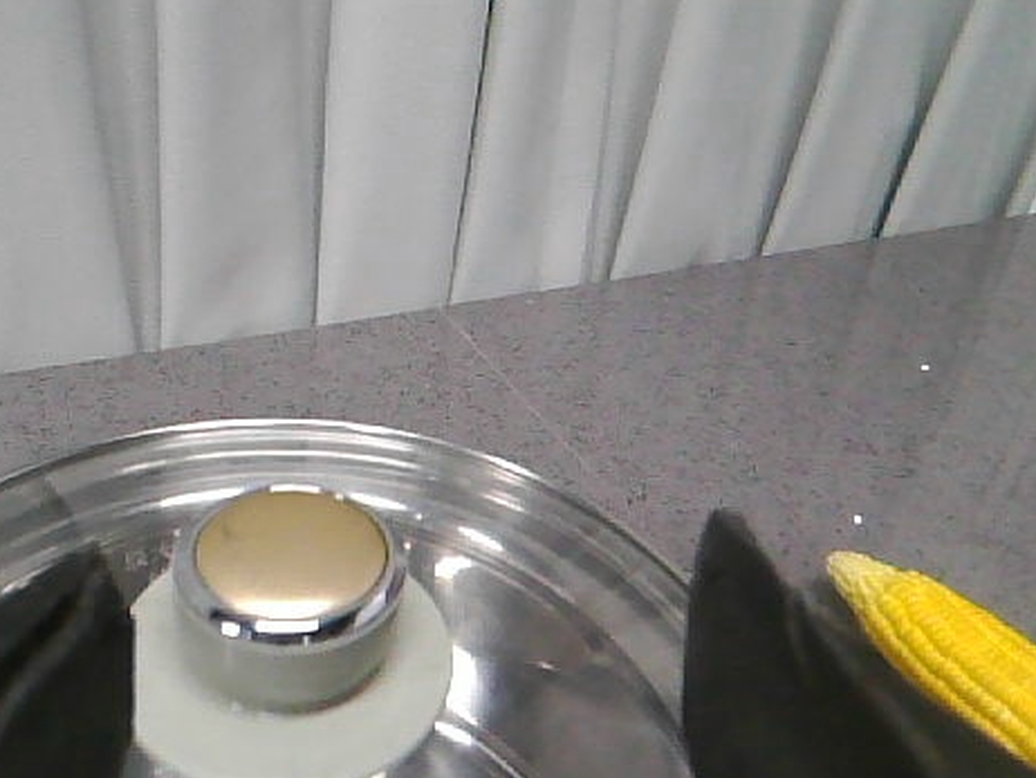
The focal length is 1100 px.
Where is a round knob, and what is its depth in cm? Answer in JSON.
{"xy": [292, 575], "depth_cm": 20.8}
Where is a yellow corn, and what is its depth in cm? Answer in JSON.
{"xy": [981, 667], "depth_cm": 42.6}
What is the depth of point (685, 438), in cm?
60.8
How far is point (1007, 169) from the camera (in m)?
0.906
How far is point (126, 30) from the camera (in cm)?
52.8
